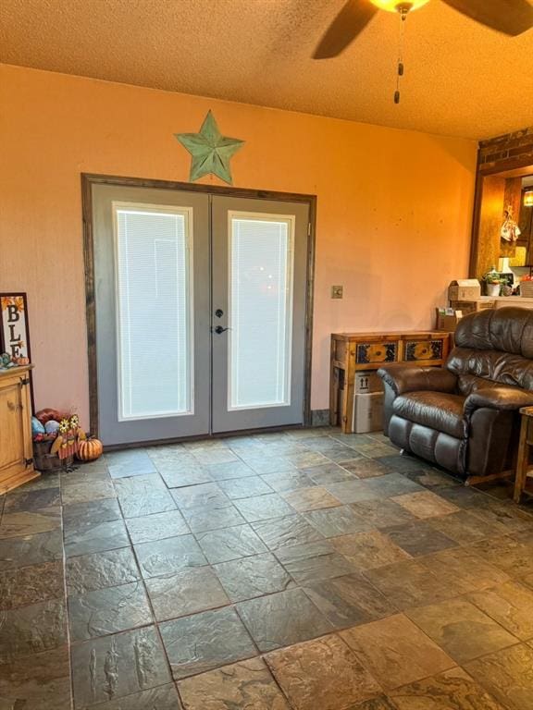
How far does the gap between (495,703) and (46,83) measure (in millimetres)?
4159

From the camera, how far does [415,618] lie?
1939 mm

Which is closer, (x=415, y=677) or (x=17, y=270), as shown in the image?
(x=415, y=677)

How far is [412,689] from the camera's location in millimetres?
1595

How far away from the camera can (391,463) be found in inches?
144

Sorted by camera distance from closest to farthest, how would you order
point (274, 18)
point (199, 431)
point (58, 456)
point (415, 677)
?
point (415, 677) → point (274, 18) → point (58, 456) → point (199, 431)

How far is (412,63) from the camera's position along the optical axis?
10.4ft

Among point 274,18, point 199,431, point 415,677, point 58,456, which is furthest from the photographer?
point 199,431

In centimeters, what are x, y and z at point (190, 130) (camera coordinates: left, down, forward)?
(59, -175, 378)

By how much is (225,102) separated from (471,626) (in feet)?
12.5

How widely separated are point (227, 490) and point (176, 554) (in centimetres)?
79

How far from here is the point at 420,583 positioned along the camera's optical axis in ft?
7.10

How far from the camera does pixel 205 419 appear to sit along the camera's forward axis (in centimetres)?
414

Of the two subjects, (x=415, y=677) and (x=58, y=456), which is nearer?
(x=415, y=677)

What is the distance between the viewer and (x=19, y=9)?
8.42 feet

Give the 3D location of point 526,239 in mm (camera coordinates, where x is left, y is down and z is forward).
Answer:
(-3600, -1592, 6707)

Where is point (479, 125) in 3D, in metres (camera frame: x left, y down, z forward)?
(-1.93, -2.08, 4.38)

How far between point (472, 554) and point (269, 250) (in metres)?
2.77

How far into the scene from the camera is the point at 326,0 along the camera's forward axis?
96.3 inches

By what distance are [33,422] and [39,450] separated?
197 millimetres

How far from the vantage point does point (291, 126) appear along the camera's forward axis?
4.11 m

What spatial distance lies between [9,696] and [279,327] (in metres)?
3.23

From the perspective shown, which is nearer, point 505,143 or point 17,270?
point 17,270
